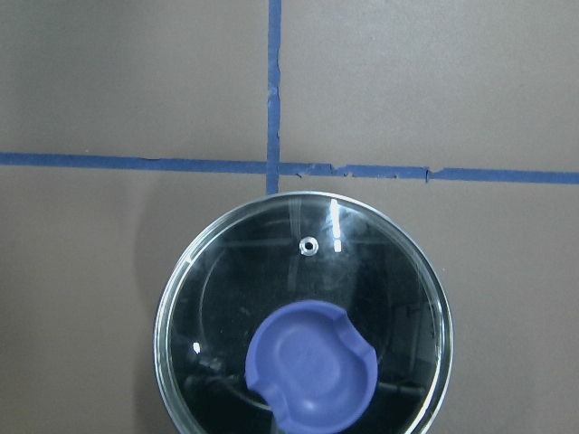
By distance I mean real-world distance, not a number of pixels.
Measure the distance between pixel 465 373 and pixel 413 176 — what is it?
167mm

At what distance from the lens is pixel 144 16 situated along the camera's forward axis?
1.102 feet

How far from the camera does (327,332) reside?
0.205m

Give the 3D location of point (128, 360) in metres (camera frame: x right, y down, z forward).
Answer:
(-0.126, 0.110, 0.329)

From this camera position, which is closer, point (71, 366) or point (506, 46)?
point (71, 366)

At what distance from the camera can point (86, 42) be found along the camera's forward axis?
13.11 inches

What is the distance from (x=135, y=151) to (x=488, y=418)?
358 mm

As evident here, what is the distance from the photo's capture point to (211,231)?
10.26 inches

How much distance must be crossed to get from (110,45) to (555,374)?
450 millimetres

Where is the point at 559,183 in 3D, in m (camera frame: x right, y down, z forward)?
(0.225, -0.030, 0.349)

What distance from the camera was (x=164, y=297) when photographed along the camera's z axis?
0.254 metres

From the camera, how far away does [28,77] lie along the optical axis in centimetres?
33.0

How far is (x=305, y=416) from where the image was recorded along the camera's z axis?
0.200 metres

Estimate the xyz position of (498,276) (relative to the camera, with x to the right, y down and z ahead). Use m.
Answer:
(0.171, 0.047, 0.346)

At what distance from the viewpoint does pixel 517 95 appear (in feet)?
1.145

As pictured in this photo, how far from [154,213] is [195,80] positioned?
11.2 centimetres

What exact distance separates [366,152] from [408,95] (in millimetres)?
58

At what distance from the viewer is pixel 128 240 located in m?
0.331

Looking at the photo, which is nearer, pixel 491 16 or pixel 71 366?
pixel 71 366

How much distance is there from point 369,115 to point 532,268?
18.5 centimetres
